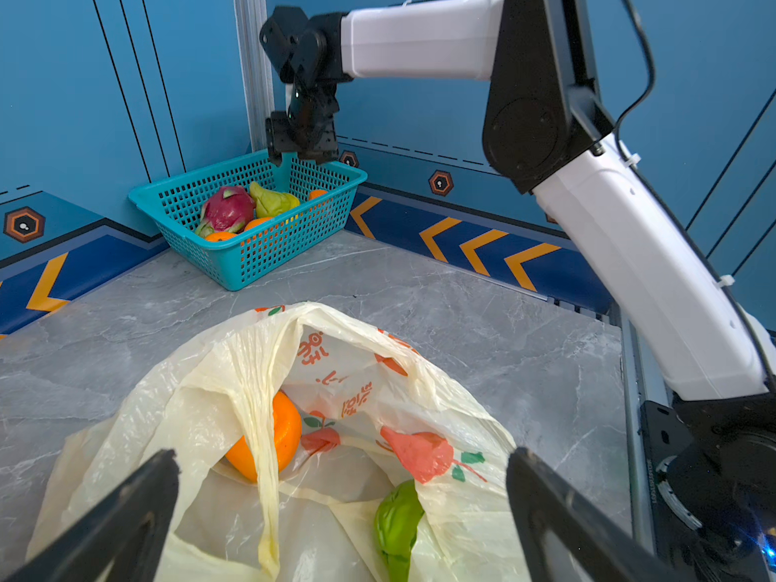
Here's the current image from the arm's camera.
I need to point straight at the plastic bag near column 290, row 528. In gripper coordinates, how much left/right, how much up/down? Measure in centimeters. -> Left: 4.3 centimeters, down: 22.1 centimeters.
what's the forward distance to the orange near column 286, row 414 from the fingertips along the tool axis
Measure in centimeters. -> 16.9 centimeters.
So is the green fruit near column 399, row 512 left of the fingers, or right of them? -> Right.
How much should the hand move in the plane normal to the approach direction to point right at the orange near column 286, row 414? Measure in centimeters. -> Left: 5.1 centimeters, down: 16.5 centimeters.
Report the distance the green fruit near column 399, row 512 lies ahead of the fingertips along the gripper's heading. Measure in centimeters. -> 8.7 centimeters.
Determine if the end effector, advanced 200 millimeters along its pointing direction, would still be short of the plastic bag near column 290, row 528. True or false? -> False.
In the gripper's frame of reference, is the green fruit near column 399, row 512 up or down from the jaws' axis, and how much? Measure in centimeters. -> Down: 16.9 centimeters.
